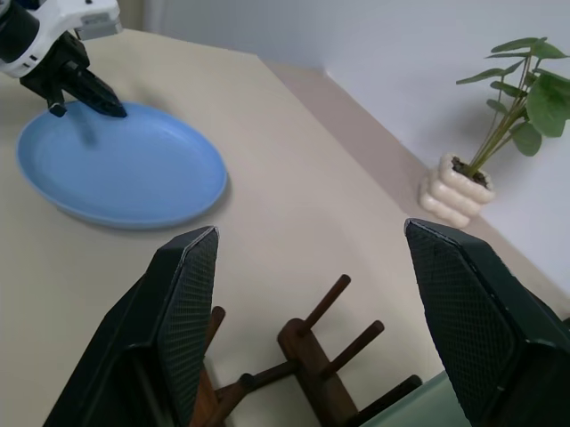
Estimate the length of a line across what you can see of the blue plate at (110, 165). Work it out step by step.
True size ~ 19.2 cm
Edge pixels: (20, 165), (223, 165)
Apparent size = 223 - 20 = 203 px
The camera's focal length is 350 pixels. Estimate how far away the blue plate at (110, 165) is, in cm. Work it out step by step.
Distance = focal length * true size / apparent size = 350 * 19.2 / 203 = 33.1 cm
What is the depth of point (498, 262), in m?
0.072
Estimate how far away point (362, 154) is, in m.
0.633
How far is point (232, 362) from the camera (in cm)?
26.3
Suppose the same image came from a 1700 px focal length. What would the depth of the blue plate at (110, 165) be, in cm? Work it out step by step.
Distance = focal length * true size / apparent size = 1700 * 19.2 / 203 = 160.8 cm
